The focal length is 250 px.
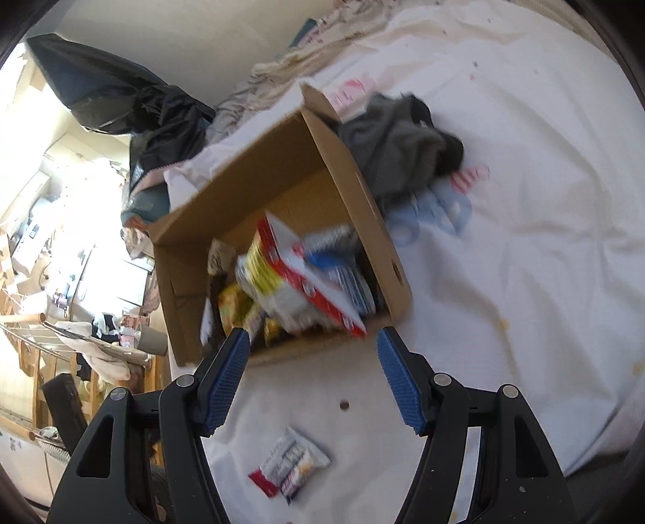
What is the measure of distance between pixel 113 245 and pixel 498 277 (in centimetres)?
314.5

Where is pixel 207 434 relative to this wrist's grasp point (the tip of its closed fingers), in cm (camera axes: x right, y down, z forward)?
(-3.3, 1.4, -7.0)

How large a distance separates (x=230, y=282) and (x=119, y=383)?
151.6 cm

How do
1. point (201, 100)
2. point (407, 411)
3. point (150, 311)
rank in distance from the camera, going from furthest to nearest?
1. point (150, 311)
2. point (201, 100)
3. point (407, 411)

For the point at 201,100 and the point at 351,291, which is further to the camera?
the point at 201,100

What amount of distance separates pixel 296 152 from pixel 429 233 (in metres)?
0.160

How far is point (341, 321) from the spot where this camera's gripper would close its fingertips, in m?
0.026

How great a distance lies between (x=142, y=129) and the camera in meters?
0.700

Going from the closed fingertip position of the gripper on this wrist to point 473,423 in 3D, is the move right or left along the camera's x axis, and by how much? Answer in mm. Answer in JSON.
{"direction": "right", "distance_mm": 54}

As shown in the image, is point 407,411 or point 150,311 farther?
point 150,311

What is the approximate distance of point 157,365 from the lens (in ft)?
4.203

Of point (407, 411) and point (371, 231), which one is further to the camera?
point (371, 231)

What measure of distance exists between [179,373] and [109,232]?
9.092 feet

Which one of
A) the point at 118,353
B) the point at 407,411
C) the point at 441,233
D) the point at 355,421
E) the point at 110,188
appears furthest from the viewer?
the point at 110,188

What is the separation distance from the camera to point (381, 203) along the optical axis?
259mm

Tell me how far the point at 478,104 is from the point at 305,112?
0.243m

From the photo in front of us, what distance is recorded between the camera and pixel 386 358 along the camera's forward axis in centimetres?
9.9

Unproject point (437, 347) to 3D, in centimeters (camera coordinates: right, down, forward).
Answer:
(10.9, 6.9, 18.9)

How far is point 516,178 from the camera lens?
17.8 centimetres

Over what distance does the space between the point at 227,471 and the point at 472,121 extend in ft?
1.859

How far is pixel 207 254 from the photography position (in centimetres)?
38.4

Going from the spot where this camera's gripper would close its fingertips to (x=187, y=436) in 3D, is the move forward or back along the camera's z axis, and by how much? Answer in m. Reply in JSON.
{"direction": "back", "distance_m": 0.081}

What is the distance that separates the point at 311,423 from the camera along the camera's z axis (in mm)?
228

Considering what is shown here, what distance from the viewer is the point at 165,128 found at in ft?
2.201

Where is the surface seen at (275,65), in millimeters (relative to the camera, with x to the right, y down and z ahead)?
(-159, -885, 809)

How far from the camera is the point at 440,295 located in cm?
20.6

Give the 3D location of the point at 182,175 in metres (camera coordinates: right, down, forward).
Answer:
(-0.348, -0.249, 0.570)
